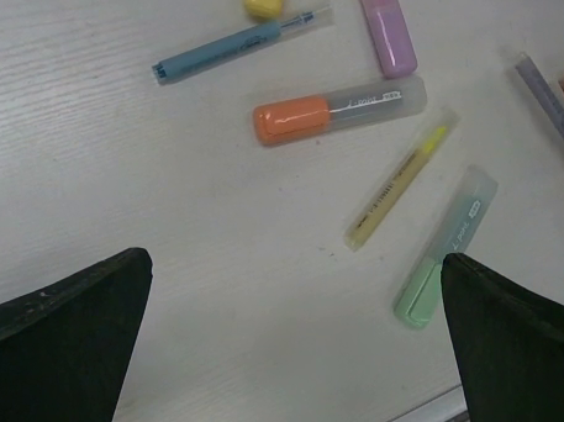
* **point 125,49-point 521,415 closer to camera:** point 521,415
* **measured depth of point 539,336:** 8.3 cm
* **point 484,354 range from camera:** 11.0 cm
* **farther of point 374,318 and point 73,305:** point 374,318
